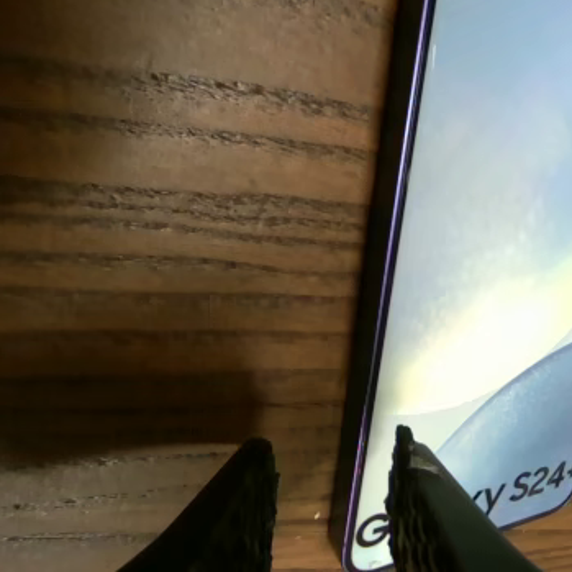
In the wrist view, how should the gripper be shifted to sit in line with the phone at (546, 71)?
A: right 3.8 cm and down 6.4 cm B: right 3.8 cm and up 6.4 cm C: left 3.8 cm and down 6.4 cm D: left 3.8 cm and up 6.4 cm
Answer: B: right 3.8 cm and up 6.4 cm
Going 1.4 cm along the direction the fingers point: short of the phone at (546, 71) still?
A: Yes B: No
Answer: A: Yes
